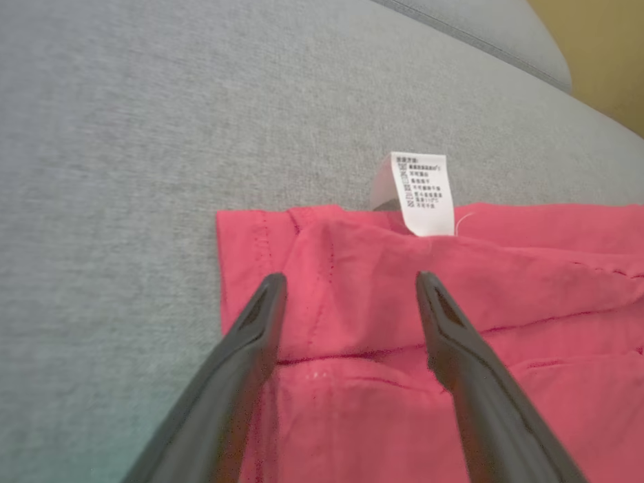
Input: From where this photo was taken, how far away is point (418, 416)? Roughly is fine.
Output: The photo places point (418, 416) at a depth of 10 cm.
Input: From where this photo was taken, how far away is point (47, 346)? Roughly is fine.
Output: The photo places point (47, 346) at a depth of 10 cm.
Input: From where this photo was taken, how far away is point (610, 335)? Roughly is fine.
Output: The photo places point (610, 335) at a depth of 17 cm.
